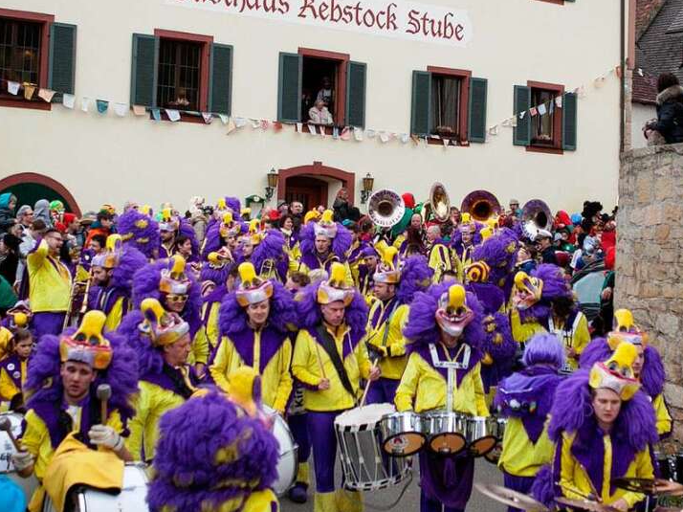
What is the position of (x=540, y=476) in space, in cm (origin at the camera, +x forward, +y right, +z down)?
(638, 109, 121)

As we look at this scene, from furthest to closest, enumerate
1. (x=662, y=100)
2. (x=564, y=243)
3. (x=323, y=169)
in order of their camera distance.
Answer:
(x=323, y=169)
(x=564, y=243)
(x=662, y=100)

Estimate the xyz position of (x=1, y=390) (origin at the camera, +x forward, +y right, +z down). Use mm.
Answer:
(8962, -2683, 1064)

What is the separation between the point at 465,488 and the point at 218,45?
16521 millimetres

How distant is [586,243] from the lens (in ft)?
62.5

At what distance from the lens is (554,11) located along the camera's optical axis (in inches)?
1101

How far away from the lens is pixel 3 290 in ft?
45.9

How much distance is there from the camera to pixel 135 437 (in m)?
7.37

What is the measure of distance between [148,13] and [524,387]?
16.6 meters

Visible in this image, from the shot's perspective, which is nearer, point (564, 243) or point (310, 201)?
point (564, 243)

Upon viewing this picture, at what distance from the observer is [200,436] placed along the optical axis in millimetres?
4690

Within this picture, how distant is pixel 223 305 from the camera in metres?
8.99

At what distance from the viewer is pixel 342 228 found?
50.6ft

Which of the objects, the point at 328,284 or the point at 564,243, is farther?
the point at 564,243

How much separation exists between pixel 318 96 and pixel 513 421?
18.1m

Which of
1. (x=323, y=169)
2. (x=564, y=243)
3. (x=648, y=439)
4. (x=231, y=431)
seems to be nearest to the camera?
(x=231, y=431)

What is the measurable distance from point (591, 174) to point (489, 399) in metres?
18.6

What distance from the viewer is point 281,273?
14455 millimetres

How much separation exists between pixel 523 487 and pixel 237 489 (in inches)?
117

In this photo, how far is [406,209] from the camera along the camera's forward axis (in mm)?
21556

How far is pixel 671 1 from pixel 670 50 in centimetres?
319

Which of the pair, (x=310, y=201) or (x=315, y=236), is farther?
(x=310, y=201)

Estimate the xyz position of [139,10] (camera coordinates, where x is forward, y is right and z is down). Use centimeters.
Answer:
(2189, -386, -469)
